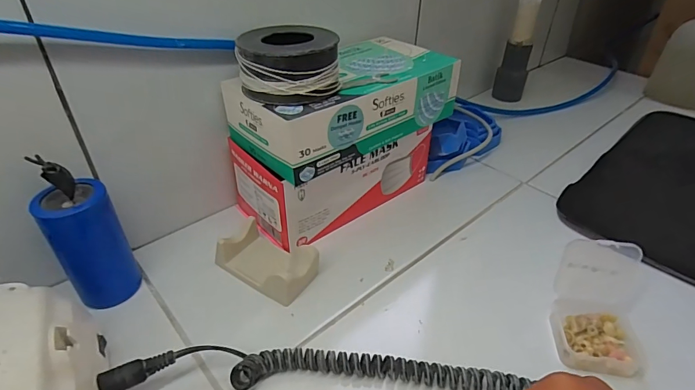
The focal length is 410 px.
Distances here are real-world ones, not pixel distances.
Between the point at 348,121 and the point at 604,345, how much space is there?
26.4 centimetres

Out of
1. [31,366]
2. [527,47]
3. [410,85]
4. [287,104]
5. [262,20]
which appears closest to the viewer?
[31,366]

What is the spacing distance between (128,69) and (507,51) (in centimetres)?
54.4

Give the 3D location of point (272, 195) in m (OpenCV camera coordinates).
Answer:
(-0.067, 0.000, 0.368)

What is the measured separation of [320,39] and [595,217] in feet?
1.096

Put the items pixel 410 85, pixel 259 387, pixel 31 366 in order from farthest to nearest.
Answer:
pixel 410 85 > pixel 259 387 > pixel 31 366

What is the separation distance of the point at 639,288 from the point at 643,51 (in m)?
0.582

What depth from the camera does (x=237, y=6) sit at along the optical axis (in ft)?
1.720

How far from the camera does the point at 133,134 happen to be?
0.374 m

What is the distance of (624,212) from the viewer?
0.439 m

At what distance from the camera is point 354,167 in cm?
39.8

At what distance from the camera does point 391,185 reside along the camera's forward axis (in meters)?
0.457

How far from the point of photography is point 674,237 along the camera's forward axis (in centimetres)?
40.7

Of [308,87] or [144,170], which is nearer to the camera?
[308,87]

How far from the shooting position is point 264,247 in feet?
1.310

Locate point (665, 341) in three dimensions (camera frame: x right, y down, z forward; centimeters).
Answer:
(29.7, 13.7, 38.5)

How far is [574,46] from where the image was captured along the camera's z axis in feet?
2.776

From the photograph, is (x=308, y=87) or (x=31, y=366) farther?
(x=308, y=87)

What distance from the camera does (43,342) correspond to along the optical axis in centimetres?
24.0

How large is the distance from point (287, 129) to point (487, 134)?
316 millimetres

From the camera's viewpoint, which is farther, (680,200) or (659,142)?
(659,142)

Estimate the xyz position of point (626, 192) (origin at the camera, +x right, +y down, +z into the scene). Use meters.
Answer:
(0.316, -0.002, 0.466)

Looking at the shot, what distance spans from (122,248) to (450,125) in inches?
15.00
